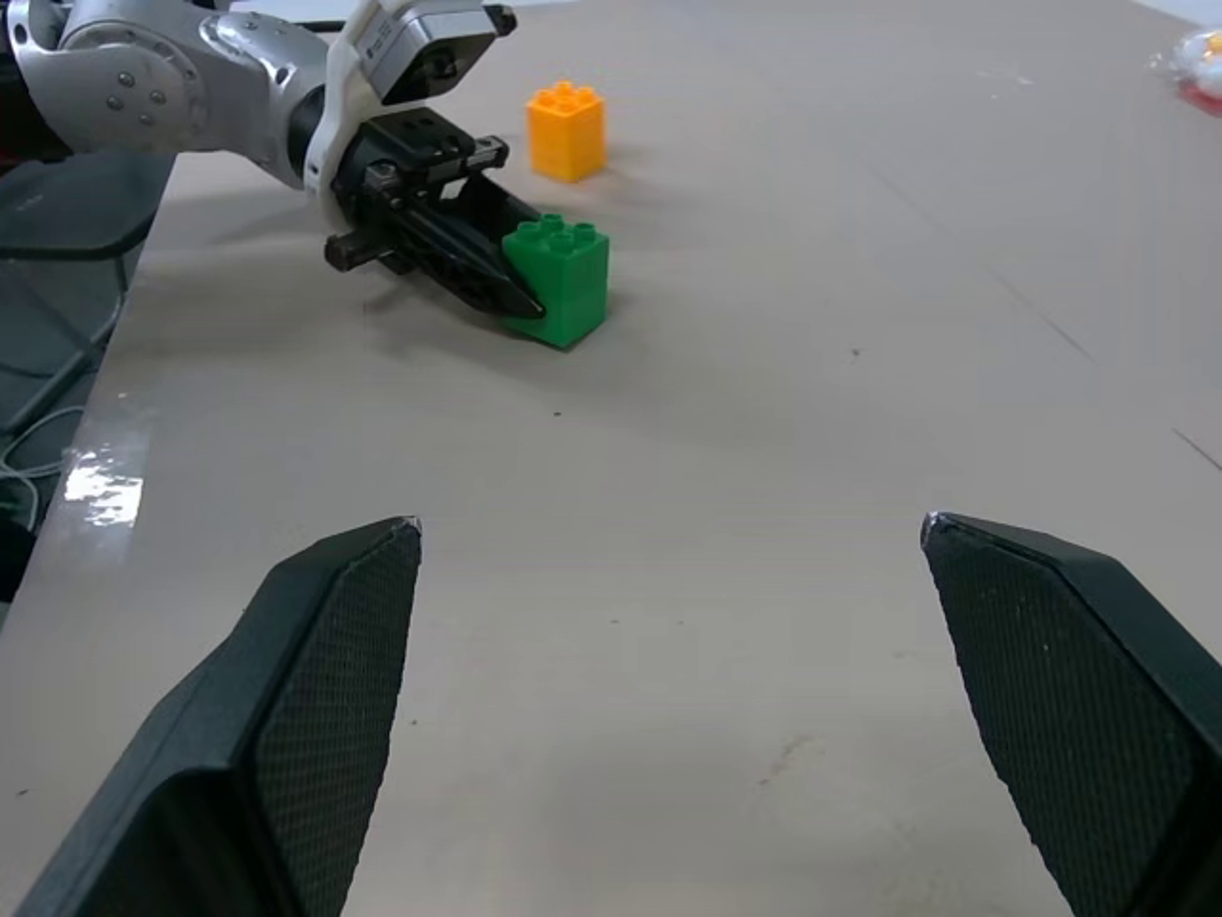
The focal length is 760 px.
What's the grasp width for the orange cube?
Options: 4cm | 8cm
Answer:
4cm
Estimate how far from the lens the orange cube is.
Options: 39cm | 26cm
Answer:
39cm
